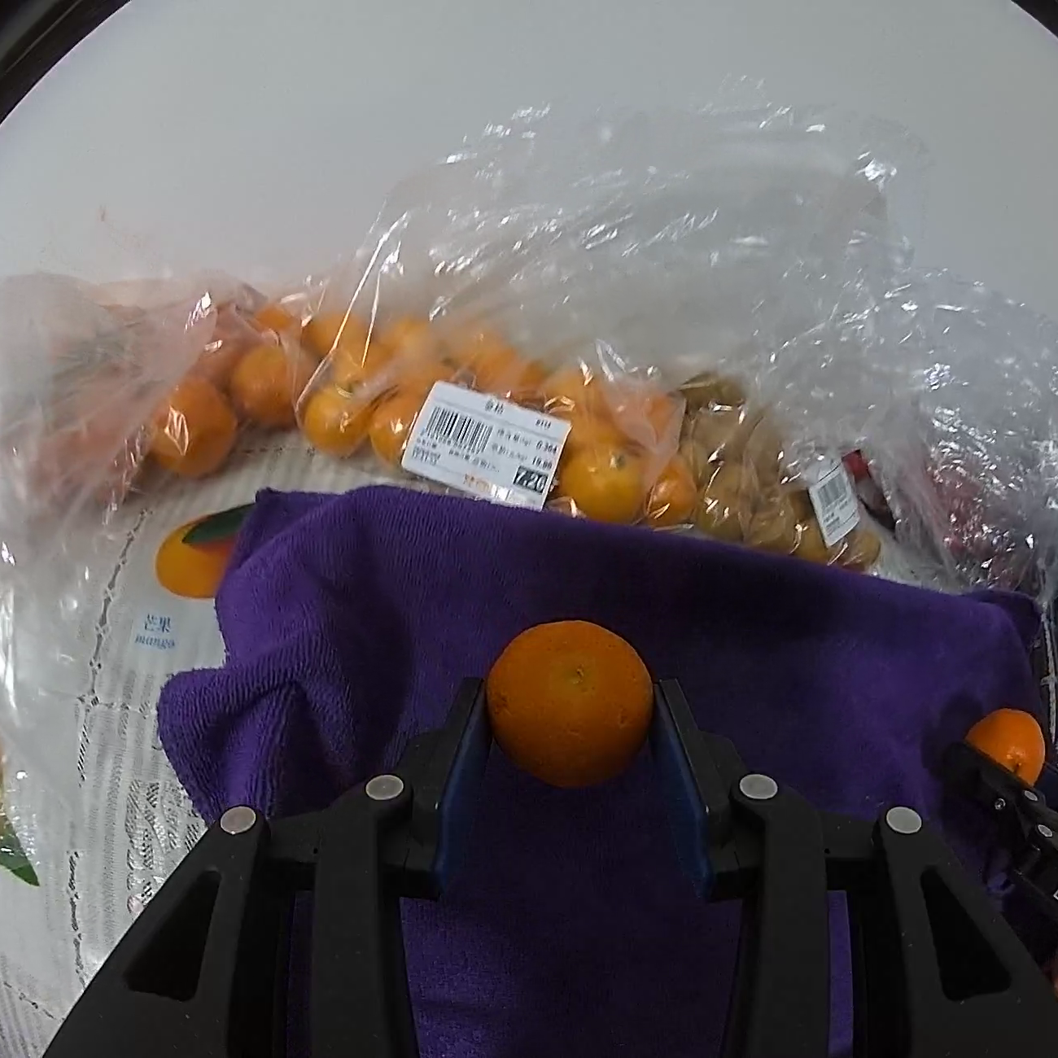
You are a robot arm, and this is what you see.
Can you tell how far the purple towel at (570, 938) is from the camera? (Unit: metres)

0.109

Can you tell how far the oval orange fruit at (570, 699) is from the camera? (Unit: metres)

0.104

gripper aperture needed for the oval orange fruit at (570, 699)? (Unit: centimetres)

3.7

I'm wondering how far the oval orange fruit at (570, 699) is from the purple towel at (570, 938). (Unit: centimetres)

7.4

